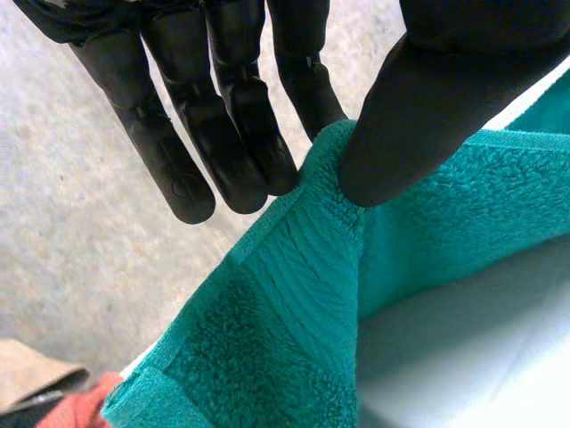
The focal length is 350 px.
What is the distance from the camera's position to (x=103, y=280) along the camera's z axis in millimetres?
588

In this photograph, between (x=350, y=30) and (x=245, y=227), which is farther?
(x=350, y=30)

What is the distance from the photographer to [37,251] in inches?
21.55

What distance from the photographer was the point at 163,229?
639 mm

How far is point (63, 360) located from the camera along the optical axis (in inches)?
21.84

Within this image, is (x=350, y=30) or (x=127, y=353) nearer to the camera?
(x=127, y=353)

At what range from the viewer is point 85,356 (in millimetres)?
569

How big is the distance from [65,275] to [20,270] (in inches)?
2.37

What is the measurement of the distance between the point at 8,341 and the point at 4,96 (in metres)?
0.37

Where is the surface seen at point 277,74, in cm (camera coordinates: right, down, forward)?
(-1.9, -31.4, 76.8)

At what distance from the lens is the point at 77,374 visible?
429mm

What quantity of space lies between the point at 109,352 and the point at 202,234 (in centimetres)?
25.4

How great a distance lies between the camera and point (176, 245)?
0.65m

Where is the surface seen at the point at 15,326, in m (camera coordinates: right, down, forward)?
(-0.413, 0.168, 0.529)

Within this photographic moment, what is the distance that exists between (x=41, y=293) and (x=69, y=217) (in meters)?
0.13

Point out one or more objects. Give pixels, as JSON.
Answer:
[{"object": "towel", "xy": [294, 304]}]

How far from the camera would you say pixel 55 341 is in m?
0.55

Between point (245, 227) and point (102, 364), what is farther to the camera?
point (245, 227)
